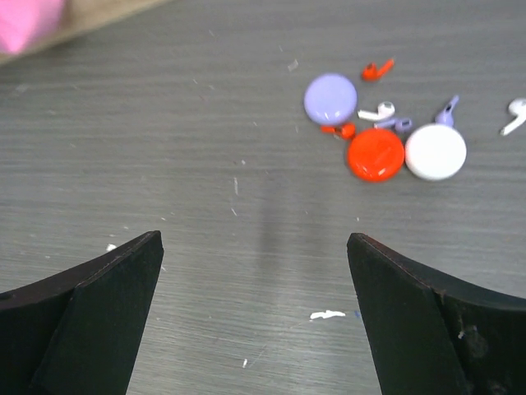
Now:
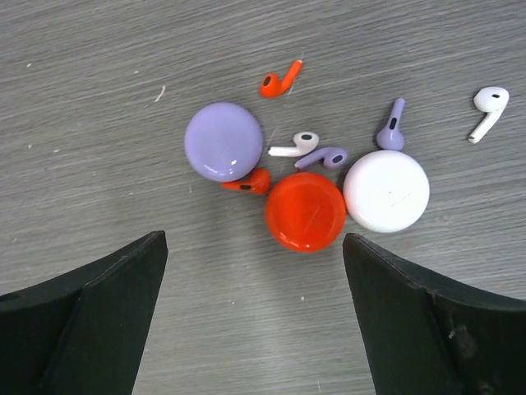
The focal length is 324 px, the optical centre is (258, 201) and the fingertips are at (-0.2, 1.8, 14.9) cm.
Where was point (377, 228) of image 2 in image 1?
[423, 175]
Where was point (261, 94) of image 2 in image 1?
[362, 76]
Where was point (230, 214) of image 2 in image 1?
[320, 150]
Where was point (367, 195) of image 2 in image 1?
[421, 149]
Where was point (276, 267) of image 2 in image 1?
[344, 193]
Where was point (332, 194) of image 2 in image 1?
[397, 145]
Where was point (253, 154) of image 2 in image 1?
[349, 110]
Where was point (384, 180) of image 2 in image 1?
[435, 141]
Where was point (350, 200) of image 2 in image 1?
[408, 152]
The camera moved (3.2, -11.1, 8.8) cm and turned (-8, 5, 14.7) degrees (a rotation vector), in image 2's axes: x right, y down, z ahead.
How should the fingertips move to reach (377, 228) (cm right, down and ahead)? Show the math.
Match in image 1: (423, 175)
Lens distortion: small
Without the rotation = (423, 175) rotated by (8, -5, -14.7) degrees = (376, 93)
Parallax in y = 93 - 228 = -135 px
Pixels from centre = 93 - 201 = -108 px
Depth = (focal length × move down - pixels from centre × move ahead) / parallax = (324 × (-11.1) - (-108) × 8.8) / (-135) = (-3596.4 - (-950.4)) / (-135) = -2646 / (-135) = 19.6 cm
Right of the camera = (x - centre x) × depth / focal length = (377 - 258) × 19.6 / 324 = 7.2 cm
Down from the camera = (y - centre y) × depth / focal length = (228 - 201) × 19.6 / 324 = 1.6 cm
From the fingertips = (right, down, depth) - fingertips = (7.2, 1.6, 19.6) - (-0.2, 1.8, 14.9) = (7.4, -0.2, 4.7) cm
Between the fingers? no
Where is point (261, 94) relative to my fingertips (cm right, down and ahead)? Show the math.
Match in image 1: (362, 76)
Lens distortion: small
Without the rotation = (362, 76) rotated by (8, -5, -14.7) degrees = (296, 4)
Parallax in y = 4 - 94 = -90 px
Pixels from centre = 4 - 201 = -197 px
Depth = (focal length × move down - pixels from centre × move ahead) / parallax = (324 × (-11.1) - (-197) × 8.8) / (-90) = (-3596.4 - (-1733.6)) / (-90) = -1862.8 / (-90) = 20.7 cm
Right of the camera = (x - centre x) × depth / focal length = (261 - 258) × 20.7 / 324 = 0.2 cm
Down from the camera = (y - centre y) × depth / focal length = (94 - 201) × 20.7 / 324 = -6.8 cm
From the fingertips = (right, down, depth) - fingertips = (0.2, -6.8, 20.7) - (-0.2, 1.8, 14.9) = (0.4, -8.6, 5.8) cm
Between the fingers? no
